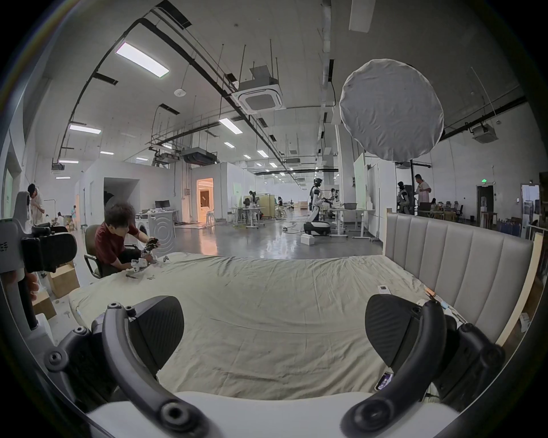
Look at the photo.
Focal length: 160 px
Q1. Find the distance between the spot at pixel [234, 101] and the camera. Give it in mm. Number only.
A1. 3873

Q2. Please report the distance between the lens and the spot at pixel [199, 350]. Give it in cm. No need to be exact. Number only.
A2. 36

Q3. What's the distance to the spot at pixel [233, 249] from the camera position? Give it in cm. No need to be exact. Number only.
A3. 334

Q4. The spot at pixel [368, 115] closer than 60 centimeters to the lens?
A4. No.

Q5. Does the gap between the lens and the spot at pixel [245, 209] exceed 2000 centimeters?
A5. No.

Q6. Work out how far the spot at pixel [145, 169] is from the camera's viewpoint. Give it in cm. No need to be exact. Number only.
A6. 570

